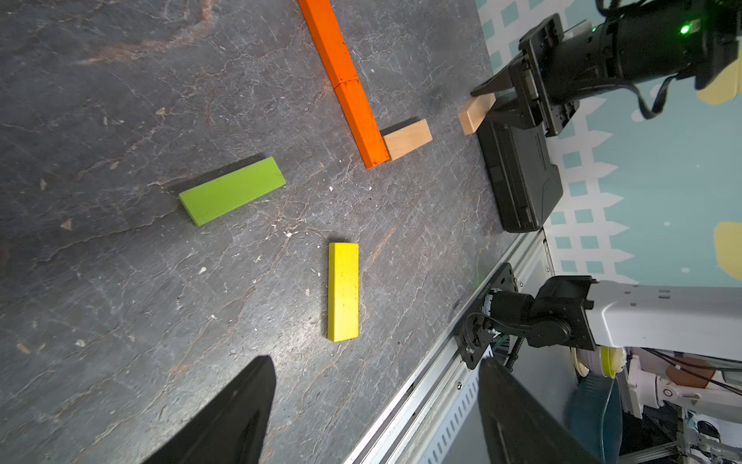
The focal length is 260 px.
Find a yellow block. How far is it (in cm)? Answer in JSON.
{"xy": [343, 292], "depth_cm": 25.6}
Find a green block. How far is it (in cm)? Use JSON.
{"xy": [231, 191], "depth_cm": 20.3}
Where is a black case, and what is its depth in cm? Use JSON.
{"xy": [519, 177], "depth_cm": 44.6}
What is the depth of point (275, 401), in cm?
22.0
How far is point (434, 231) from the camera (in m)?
0.37
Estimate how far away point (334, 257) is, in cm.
25.4
